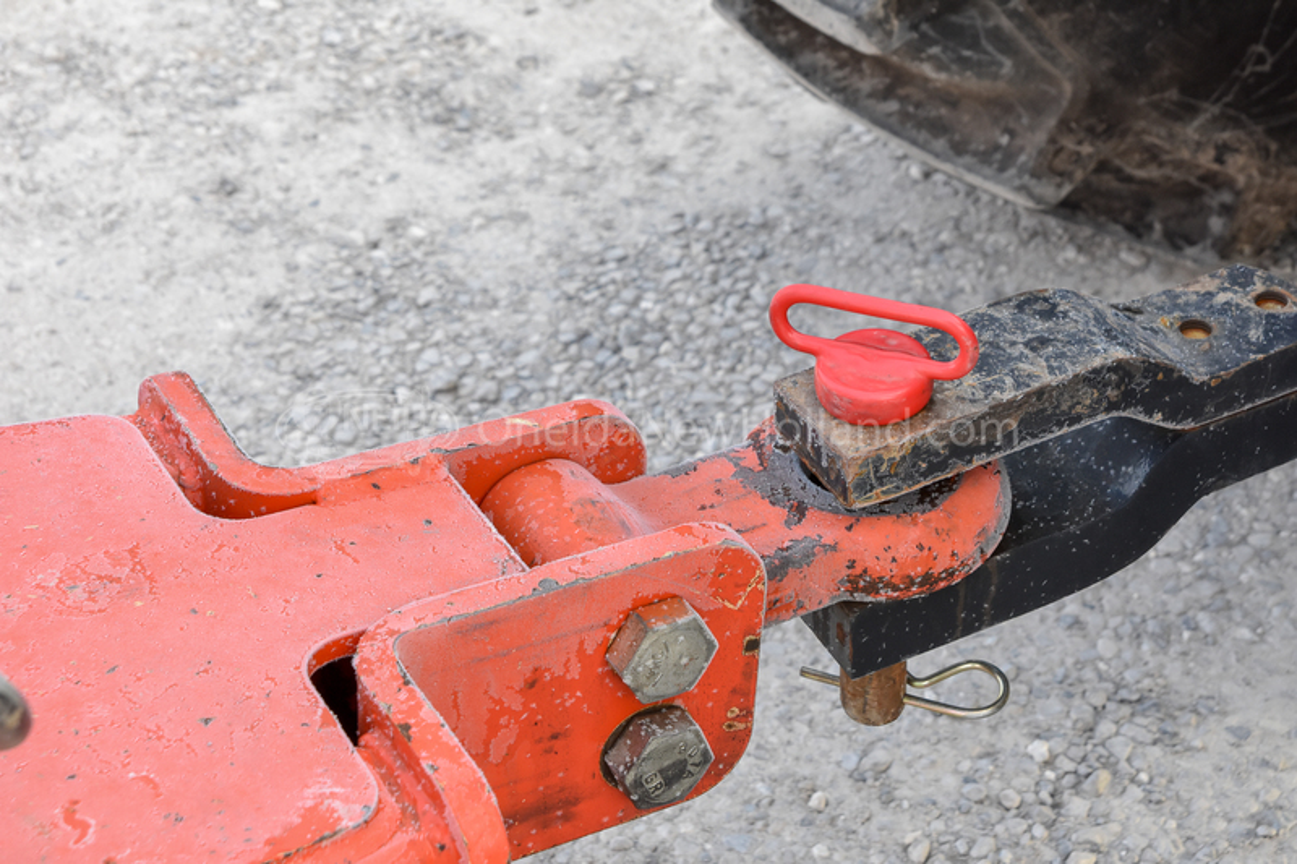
[request] Camera-to-wire lynch pin located at (895, 697) range? Reply in plain English.
[reply] The distance between the lens and the wire lynch pin located at (895, 697) is 1.037 meters.
[request] Can you estimate how wide the bolt with nut located at (662, 650) actually is? Reply in plain English.
[reply] The width of the bolt with nut located at (662, 650) is 0.046 meters.
[request] The wire lynch pin located at (895, 697) width? Reply in plain English.
[reply] Side to side, the width of the wire lynch pin located at (895, 697) is about 0.028 meters.
